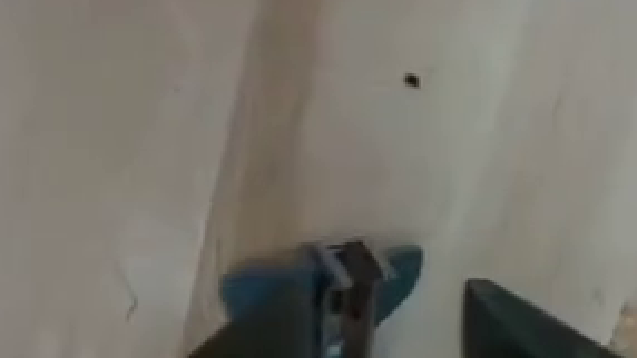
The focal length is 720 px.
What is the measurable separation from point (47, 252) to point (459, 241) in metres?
0.071

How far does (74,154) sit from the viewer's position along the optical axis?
106 millimetres

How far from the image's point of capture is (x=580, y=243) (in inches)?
5.59

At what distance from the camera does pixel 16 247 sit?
10.7 cm

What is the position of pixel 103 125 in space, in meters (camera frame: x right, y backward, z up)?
(-0.032, -0.106, 0.008)

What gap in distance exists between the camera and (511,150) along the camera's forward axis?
0.130 meters

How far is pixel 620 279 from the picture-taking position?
0.486ft

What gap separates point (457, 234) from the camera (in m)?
0.132

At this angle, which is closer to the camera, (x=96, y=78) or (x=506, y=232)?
(x=96, y=78)

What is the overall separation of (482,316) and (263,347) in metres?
0.031

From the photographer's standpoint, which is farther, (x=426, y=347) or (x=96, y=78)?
(x=426, y=347)

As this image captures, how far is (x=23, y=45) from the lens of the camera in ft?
0.327

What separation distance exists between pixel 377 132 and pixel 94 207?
47 millimetres

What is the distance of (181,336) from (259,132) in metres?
0.037

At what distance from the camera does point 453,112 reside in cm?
12.4

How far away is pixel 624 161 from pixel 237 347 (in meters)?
0.093

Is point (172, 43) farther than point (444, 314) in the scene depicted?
No

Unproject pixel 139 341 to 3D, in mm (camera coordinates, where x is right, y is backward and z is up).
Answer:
(-29, -118, -27)

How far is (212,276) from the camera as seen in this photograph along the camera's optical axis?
0.119 m

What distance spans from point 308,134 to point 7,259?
0.050 meters

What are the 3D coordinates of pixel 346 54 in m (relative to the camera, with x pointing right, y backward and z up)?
(0.004, -0.115, 0.020)
